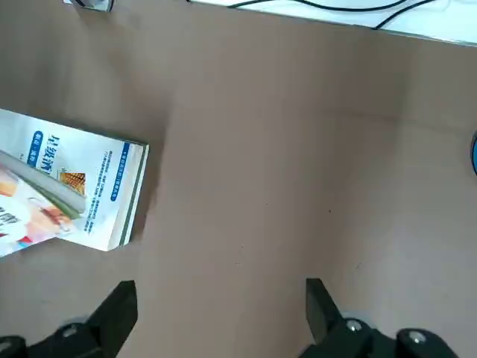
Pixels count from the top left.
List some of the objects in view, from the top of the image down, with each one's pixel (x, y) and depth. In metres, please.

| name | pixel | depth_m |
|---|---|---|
| white book | [109, 172] | 0.434 |
| glossy magazine | [27, 218] | 0.386 |

